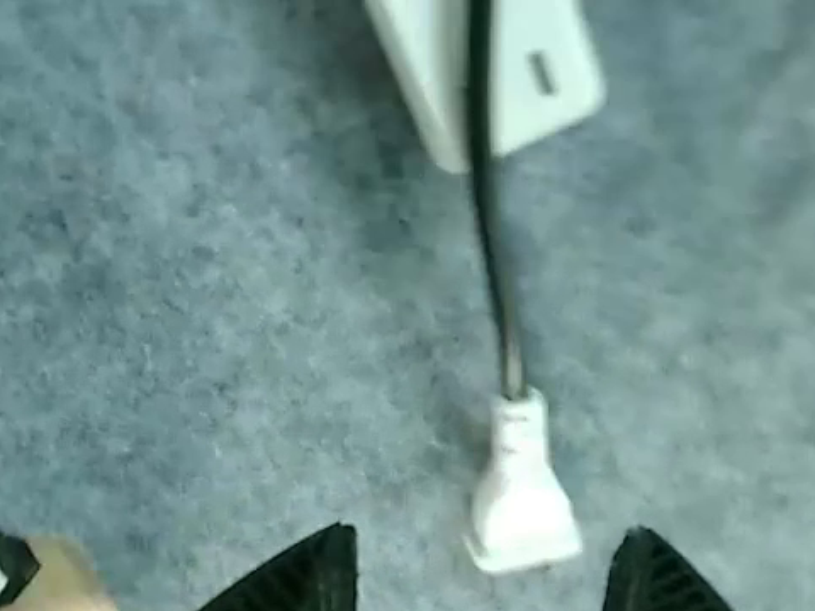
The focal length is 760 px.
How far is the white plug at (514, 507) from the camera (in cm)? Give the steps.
Physical span ≈ 3.3 cm
Opposite edges: (492, 422), (530, 568)
Span in the image = √((530 - 492)² + (568 - 422)²) = 151 px
Distance from the camera = focal length × physical span / span in the image = 760 × 3.3 / 151 = 16.6 cm
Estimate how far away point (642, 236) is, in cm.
15.1
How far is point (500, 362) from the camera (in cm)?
15.9
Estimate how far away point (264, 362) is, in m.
0.16
